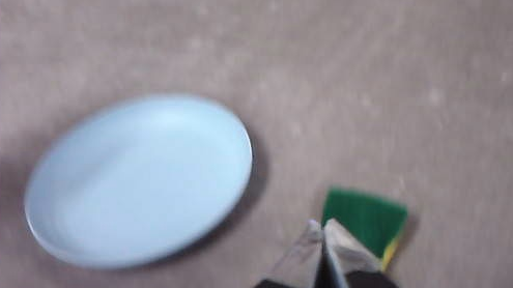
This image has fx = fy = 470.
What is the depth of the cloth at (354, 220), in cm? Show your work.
Actual size ≈ 6.4 cm
Edge pixels: (323, 207), (398, 238)
Apparent size = √((398 - 323)² + (238 - 207)²) = 81 px
Depth = focal length · actual size / apparent size = 470 · 6.4 / 81 = 37.1 cm
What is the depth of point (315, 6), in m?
0.65
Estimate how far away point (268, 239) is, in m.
0.40
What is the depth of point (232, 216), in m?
0.42
